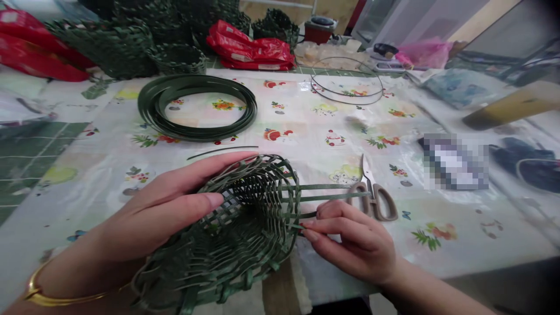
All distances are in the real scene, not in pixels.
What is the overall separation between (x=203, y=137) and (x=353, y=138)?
1.119 feet

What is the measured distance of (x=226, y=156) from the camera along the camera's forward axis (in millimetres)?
124

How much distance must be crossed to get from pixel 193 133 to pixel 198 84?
16.8 cm

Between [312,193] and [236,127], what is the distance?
23.6 cm

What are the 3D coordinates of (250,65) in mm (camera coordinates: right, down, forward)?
(-102, -390, 433)

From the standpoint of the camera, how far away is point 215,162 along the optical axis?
11.6 centimetres

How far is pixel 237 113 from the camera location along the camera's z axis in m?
0.34

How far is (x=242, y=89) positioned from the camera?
323mm

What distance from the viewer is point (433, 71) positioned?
20.29 inches

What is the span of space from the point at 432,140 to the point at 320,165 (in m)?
0.31

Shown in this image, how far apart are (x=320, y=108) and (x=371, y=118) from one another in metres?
0.13

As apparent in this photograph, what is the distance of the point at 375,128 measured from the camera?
0.36 metres

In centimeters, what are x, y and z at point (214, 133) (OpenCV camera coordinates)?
(-14.3, -7.0, 28.7)

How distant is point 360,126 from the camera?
36.2cm

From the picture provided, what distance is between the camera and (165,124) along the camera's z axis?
279mm

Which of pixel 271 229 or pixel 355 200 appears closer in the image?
pixel 271 229

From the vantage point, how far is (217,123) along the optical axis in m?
0.31

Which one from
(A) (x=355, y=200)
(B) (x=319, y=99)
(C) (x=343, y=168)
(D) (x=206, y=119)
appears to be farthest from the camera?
(B) (x=319, y=99)

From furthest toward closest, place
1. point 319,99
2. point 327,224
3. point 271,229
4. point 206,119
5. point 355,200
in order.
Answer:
1. point 319,99
2. point 206,119
3. point 355,200
4. point 271,229
5. point 327,224

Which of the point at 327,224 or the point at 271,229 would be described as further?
the point at 271,229

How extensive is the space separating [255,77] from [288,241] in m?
0.54

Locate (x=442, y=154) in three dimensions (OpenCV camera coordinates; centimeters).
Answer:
(38.5, -1.2, 32.9)

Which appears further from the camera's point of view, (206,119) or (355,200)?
(206,119)
